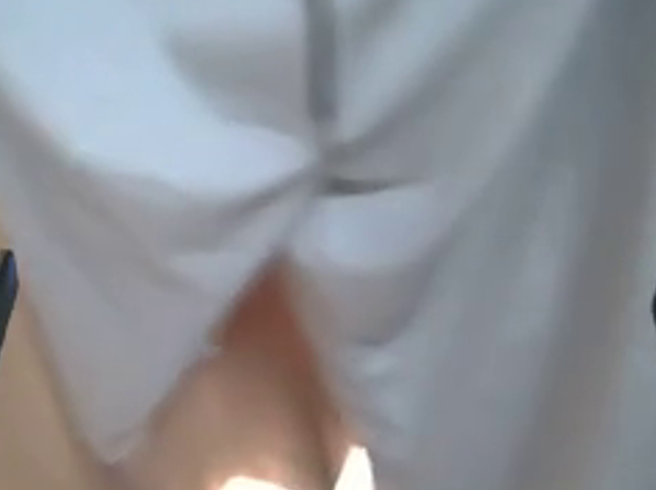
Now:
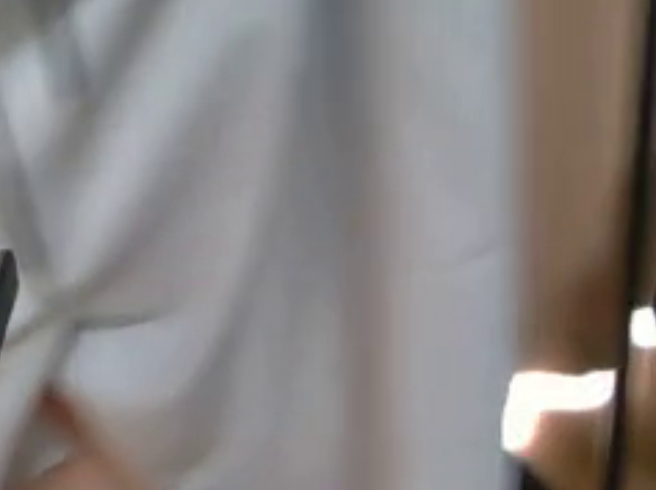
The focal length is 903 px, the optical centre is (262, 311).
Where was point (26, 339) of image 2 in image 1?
[277, 198]
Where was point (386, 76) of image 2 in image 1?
out of view
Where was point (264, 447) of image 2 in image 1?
[469, 321]
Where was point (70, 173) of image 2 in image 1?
[383, 21]
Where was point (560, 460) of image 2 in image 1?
hidden
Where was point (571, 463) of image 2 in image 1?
out of view
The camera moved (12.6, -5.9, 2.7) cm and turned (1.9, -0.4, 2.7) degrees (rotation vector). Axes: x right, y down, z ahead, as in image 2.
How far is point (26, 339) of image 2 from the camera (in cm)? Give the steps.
Match in image 1: (277, 198)
Lens distortion: small
Without the rotation = (277, 198) rotated by (-1.9, 0.4, -2.7) degrees = (279, 228)
Shift in x = 279 - 26 = 253 px
Pixels from centre = 279 - 262 = 17 px
Depth = (focal length × move right - pixels from centre × move ahead) / shift = (903 × 12.6 - 17 × 2.7) / 253 = (11377.8 - 45.9) / 253 = 11331.9 / 253 = 44.8 cm
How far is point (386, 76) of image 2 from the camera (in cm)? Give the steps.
Match in image 1: out of view, so can't triangulate
Depth by eye ≈ 30.6 cm
